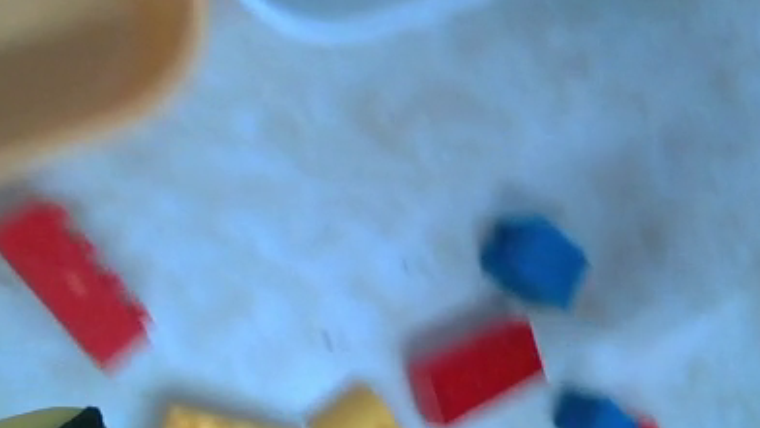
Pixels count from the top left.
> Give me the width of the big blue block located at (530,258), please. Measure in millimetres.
Somewhere near 53 mm.
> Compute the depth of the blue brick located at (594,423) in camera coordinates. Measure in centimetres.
39.3 cm from the camera.
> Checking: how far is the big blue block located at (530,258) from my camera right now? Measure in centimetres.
37.9 cm or so.
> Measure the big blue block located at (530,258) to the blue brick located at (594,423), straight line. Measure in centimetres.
Estimated: 9.5 cm.
